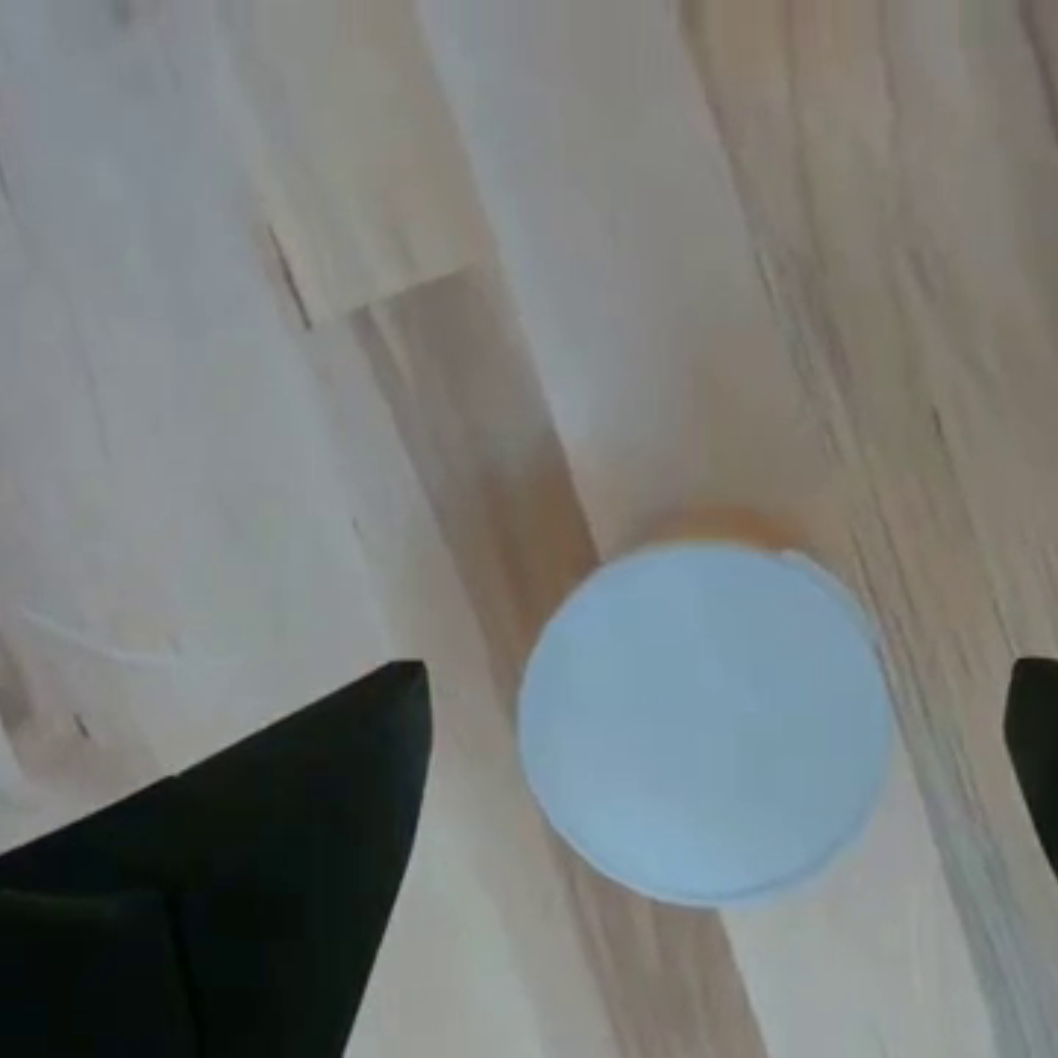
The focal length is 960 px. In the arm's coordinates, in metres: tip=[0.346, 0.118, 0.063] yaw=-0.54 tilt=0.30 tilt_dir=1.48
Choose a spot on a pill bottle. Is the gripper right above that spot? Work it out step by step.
Pill bottle: at (709, 721)
Spot straight below the gripper: (730, 699)
Gap right in the picture ≈ -0.002 m
Gap up in the picture ≈ -0.003 m
Picture right, in the arm's axes = (cos(yaw), sin(yaw)) = (cos(-0.54), sin(-0.54)) = (0.858, -0.514)
Picture up, in the arm's axes = (-sin(yaw), cos(yaw)) = (0.514, 0.858)
Move = gap right × picture right + gap up × picture up = -0.002 × (0.858, -0.514) + (-0.003) × (0.514, 0.858) = (-0.003, -0.002) m
Target = tip + move = (0.346, 0.118) + (-0.003, -0.002) = (0.343, 0.116) m
Distance to move = √((-0.003)² + (-0.002)²) = 0.004 m
Lined up (within 0.02 m)? 0.004 < 0.02, so yes
